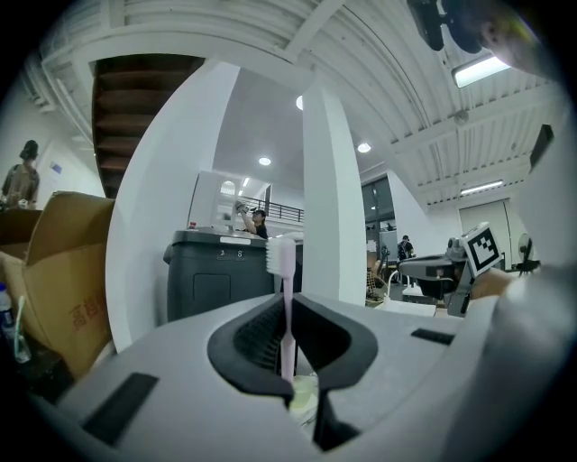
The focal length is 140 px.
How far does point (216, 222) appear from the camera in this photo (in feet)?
4.996

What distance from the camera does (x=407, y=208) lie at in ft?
14.493

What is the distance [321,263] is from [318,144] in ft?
2.055

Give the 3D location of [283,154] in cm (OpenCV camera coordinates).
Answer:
(-18.6, -297.9, 503.5)

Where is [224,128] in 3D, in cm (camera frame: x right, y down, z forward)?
(-211.0, -336.5, 369.1)

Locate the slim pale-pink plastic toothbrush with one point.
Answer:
(286,308)

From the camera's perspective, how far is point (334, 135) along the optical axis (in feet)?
1.974

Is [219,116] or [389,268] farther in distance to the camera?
[389,268]

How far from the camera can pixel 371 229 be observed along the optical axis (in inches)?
229.79

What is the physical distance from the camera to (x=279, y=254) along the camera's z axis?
98 millimetres

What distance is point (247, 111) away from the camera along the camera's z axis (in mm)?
3246

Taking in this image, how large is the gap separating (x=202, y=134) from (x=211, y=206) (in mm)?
799

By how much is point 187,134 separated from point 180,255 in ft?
2.893

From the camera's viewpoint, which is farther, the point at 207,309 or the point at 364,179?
the point at 364,179

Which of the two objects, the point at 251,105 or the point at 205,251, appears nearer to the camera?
the point at 205,251

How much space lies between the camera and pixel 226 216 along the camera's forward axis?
5.272 feet

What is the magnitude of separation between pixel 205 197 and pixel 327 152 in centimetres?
145.6

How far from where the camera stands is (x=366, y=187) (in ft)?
20.519
